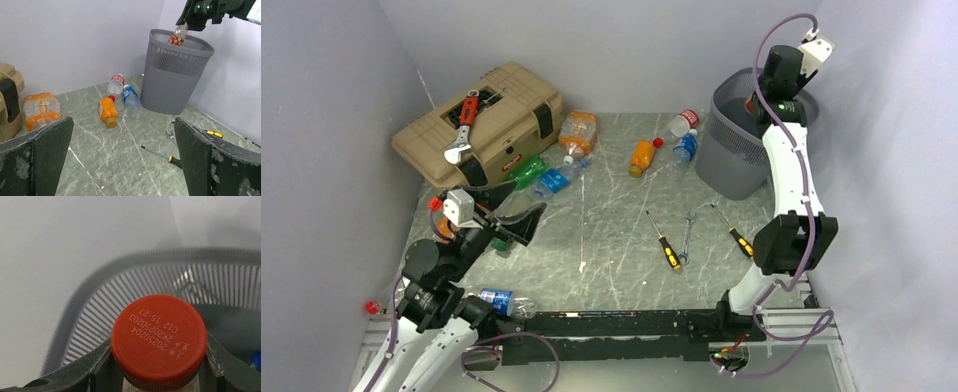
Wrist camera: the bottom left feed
the blue-capped bottle located at x=258, y=361 distance to camera ... 0.368 m
nearer item, the red-capped bottle located at x=159, y=337 vs the point at x=41, y=327 ... the red-capped bottle located at x=159, y=337
the point at x=62, y=222 camera range ... 0.363 m
depth of the point at x=256, y=215 ... 0.256 m
the point at x=41, y=296 distance from lens ... 0.422 m
measured distance the blue-capped bottle located at x=258, y=361 to the red-capped bottle located at x=159, y=337 ... 0.338 m
viewer distance to the point at x=0, y=367 ... 0.470 m
depth reading for the point at x=87, y=214 ... 0.373 m
